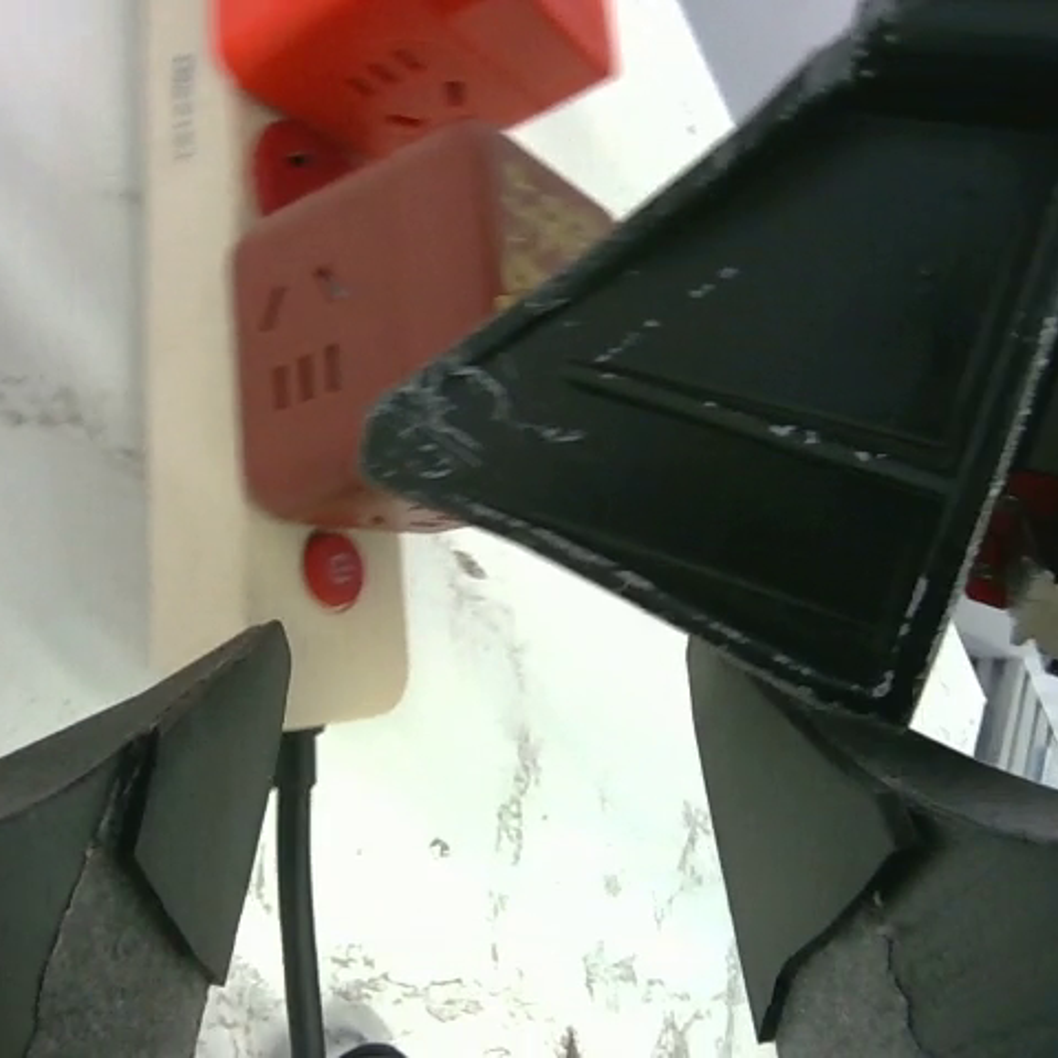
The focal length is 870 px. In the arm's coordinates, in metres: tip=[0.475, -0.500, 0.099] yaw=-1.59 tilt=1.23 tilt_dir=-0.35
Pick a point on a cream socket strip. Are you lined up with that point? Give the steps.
Cream socket strip: pixel (184, 397)
Where the gripper would land if lowered vertically: (361, 653)
Offset right in the image ~ -0.037 m
Offset up in the image ~ 0.048 m
Image right, in the arm's axes = (cos(yaw), sin(yaw)) = (cos(-1.59), sin(-1.59)) = (-0.019, -1.000)
Image up, in the arm's axes = (-sin(yaw), cos(yaw)) = (1.000, -0.019)
Move = offset right * image right + offset up * image up = -0.037 * (-0.019, -1.000) + 0.048 * (1.000, -0.019) = (0.049, 0.036) m
New position = tip + move = (0.475, -0.500) + (0.049, 0.036) = (0.524, -0.464) m
Length of the move = sqrt(0.049**2 + 0.036**2) = 0.061 m
Lined up (within 0.02 m)? 0.061 >= 0.02, so no
